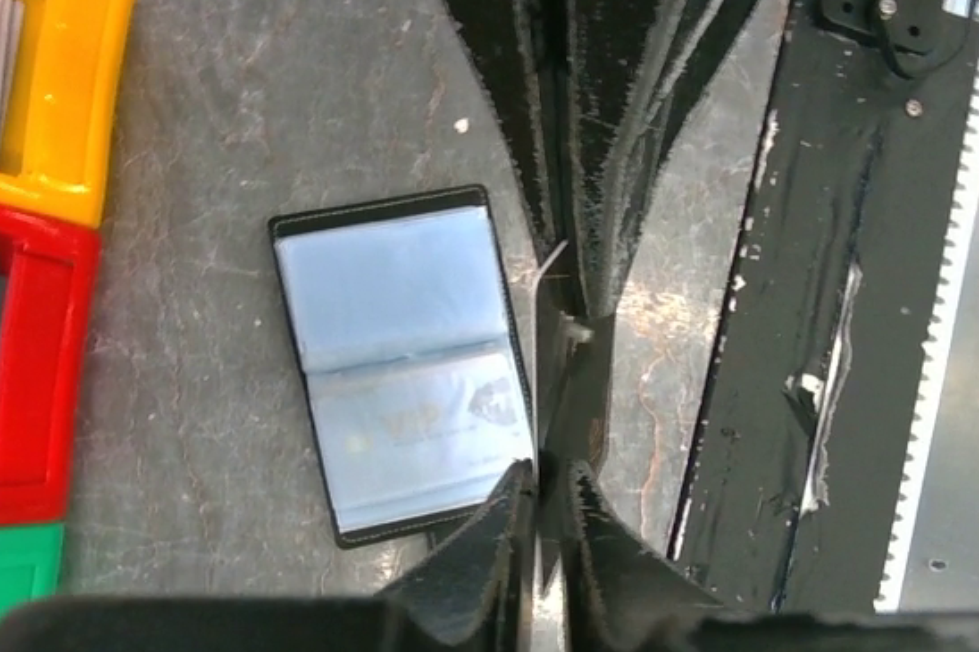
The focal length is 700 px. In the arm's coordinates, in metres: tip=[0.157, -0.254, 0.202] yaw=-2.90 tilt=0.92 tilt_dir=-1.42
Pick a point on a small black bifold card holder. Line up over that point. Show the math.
Small black bifold card holder: pixel (395, 295)
Where the gripper would land: (546, 474)
Gap right in the image ≈ -0.051 m
Gap up in the image ≈ 0.070 m
Image right, in the arm's axes = (cos(yaw), sin(yaw)) = (cos(-2.90), sin(-2.90)) = (-0.971, -0.239)
Image up, in the arm's axes = (-sin(yaw), cos(yaw)) = (0.239, -0.971)
Move = gap right * image right + gap up * image up = -0.051 * (-0.971, -0.239) + 0.070 * (0.239, -0.971) = (0.066, -0.056) m
Goal = tip + move = (0.157, -0.254) + (0.066, -0.056) = (0.223, -0.310) m
Length of the move = sqrt(0.066^2 + (-0.056)^2) = 0.087 m
Lined up to begin with (within 0.02 m)? 0.087 >= 0.02, so no
